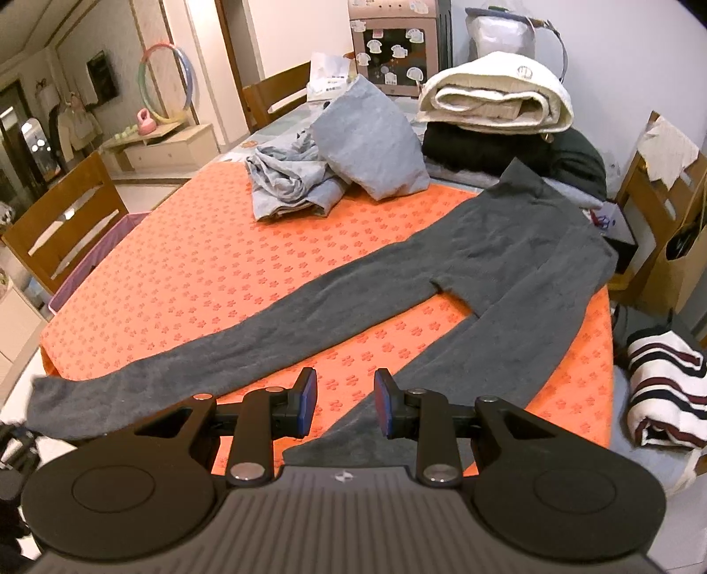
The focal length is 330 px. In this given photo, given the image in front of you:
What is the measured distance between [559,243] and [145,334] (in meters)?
0.55

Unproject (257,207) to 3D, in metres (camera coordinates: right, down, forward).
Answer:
(-0.130, -0.131, 0.468)

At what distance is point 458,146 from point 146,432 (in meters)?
0.52

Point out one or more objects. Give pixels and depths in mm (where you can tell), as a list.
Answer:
- small appliance (393, 44): 749 mm
- rolled cream blanket (495, 97): 355 mm
- orange tablecloth (212, 274): 425 mm
- striped folded garment (663, 389)

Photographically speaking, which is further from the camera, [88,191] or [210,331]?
[88,191]

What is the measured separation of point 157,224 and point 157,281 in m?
0.18

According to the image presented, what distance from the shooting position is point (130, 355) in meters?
0.35

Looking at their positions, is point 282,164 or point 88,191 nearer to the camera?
point 282,164

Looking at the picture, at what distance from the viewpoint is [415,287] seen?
0.36 metres

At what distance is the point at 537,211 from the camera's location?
407 mm

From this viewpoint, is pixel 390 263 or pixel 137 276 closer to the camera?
pixel 390 263

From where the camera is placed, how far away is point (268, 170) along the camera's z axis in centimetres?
48.0

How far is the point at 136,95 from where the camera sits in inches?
99.54

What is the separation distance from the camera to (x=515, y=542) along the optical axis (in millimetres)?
33

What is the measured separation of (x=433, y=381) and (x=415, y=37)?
92.3 centimetres

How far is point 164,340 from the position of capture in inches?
14.13

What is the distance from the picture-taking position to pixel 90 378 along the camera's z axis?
1.071 ft

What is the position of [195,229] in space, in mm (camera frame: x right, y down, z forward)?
(-250, -111, 507)
